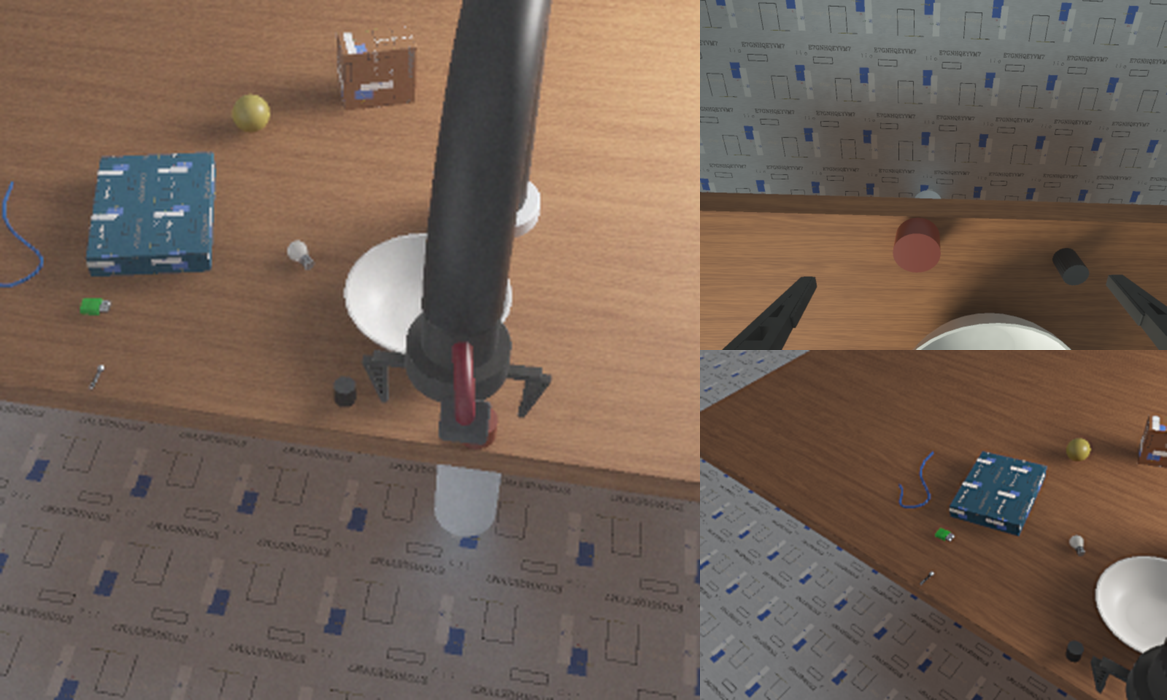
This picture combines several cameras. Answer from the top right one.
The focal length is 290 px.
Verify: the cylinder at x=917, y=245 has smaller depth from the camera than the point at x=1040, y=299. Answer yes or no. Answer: Yes.
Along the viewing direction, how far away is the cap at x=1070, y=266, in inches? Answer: Approx. 8.8 inches.
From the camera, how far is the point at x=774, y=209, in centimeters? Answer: Approx. 22.6 centimeters.
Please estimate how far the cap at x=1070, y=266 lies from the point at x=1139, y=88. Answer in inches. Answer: Approx. 30.7 inches.
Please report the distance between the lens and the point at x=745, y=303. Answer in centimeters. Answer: Approx. 26.1 centimeters.
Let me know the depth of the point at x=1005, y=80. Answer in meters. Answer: Approx. 0.765 meters.
